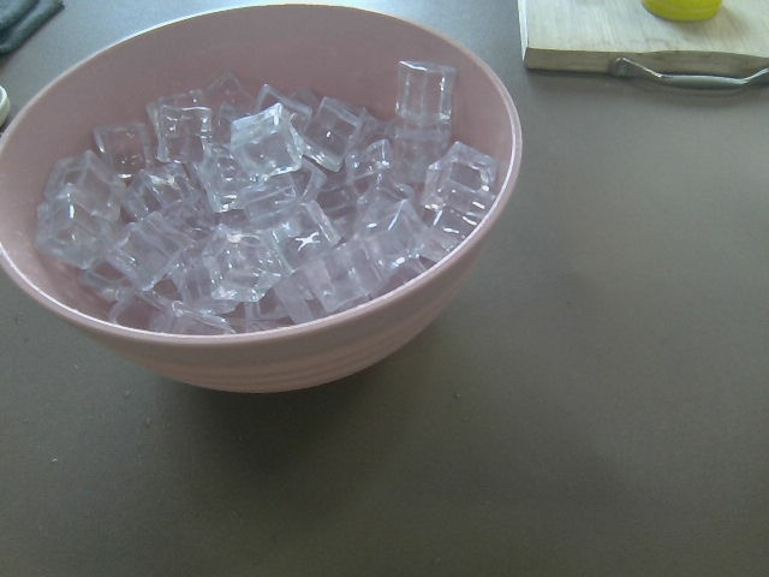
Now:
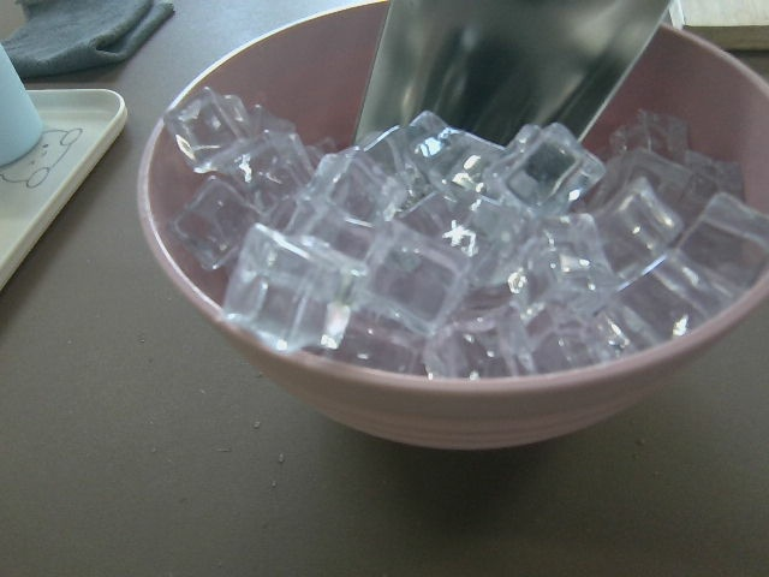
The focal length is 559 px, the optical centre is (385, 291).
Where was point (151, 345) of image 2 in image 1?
[28, 326]
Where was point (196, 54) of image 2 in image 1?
[83, 49]
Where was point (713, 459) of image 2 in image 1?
[510, 407]
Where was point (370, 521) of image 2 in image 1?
[225, 470]
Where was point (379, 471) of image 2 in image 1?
[235, 429]
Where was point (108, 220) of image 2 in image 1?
out of view
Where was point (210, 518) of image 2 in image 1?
[79, 476]
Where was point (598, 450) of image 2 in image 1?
[422, 403]
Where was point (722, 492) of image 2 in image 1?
[515, 432]
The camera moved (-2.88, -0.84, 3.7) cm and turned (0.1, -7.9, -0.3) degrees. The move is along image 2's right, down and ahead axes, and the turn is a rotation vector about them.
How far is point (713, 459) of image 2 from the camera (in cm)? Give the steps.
Match in image 1: (510, 407)
Lens distortion: small
With the camera's turn undone = (510, 407) rotated by (-0.1, 7.9, 0.3) degrees = (593, 414)
Parallax in x = 593 - 713 = -120 px
Pixels from centre = 593 - 385 = 208 px
Depth = (focal length * move right - pixels from centre * move ahead) / parallax = (559 * (-2.88) - 208 * 3.7) / (-120) = (-1609.92 - 769.6) / (-120) = -2379.52 / (-120) = 19.8 cm
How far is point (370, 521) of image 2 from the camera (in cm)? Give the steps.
Match in image 1: (225, 470)
Lens distortion: small
With the camera's turn undone = (225, 470) rotated by (-0.1, 7.9, 0.3) degrees = (305, 465)
Parallax in x = 305 - 370 = -65 px
Pixels from centre = 305 - 385 = -80 px
Depth = (focal length * move right - pixels from centre * move ahead) / parallax = (559 * (-2.88) - (-80) * 3.7) / (-65) = (-1609.92 - (-296)) / (-65) = -1313.92 / (-65) = 20.2 cm
